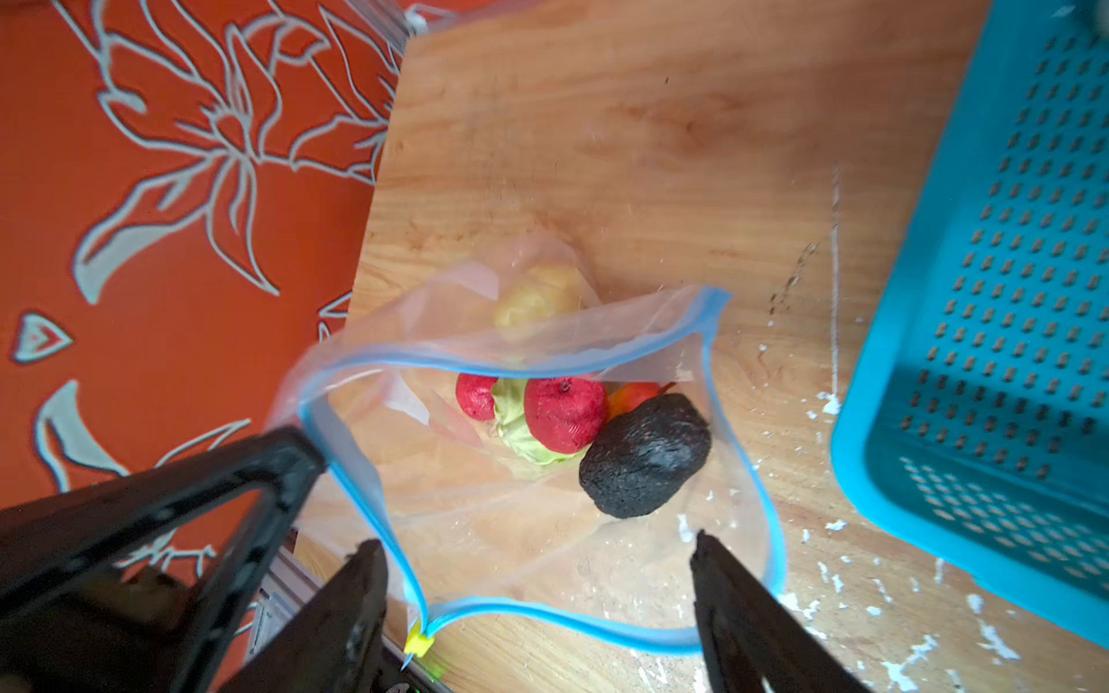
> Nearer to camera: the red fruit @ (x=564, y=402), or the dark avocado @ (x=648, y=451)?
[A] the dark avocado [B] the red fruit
[A]
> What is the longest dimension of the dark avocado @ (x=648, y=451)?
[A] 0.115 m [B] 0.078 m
[B]
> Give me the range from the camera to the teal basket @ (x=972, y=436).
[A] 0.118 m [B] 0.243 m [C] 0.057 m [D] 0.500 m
[B]
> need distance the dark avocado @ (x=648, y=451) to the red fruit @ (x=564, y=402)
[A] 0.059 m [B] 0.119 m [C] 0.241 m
[A]
